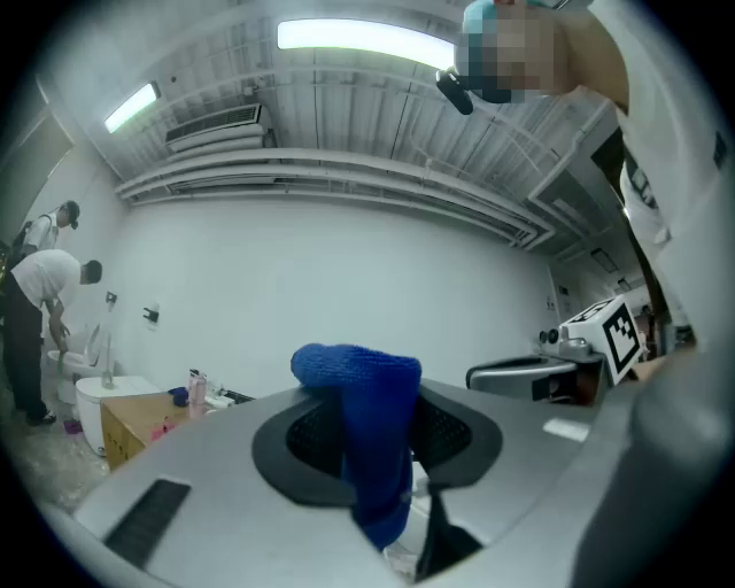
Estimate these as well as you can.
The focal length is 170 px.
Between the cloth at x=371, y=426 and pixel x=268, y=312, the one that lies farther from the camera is pixel x=268, y=312.
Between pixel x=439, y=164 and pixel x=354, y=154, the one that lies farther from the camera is pixel x=439, y=164.
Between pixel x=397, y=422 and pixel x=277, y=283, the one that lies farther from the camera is pixel x=277, y=283.
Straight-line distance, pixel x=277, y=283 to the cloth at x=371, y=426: 1.4 m.
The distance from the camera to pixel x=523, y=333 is 1.4 m.
